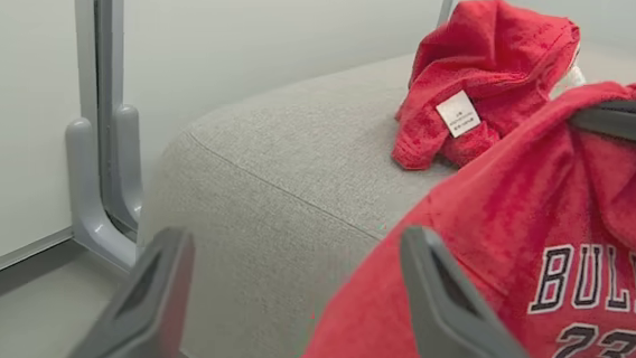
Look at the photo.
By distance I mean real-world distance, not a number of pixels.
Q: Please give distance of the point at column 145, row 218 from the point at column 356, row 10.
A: Around 77.7 cm
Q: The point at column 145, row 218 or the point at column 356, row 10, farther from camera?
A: The point at column 356, row 10
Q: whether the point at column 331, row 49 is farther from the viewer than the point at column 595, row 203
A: Yes
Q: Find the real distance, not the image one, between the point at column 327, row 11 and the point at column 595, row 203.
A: Around 95.8 cm
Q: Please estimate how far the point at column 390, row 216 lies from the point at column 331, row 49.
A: Around 80.5 cm
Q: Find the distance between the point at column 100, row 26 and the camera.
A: Around 69.4 cm
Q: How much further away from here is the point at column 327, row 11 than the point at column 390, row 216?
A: Around 67.3 cm
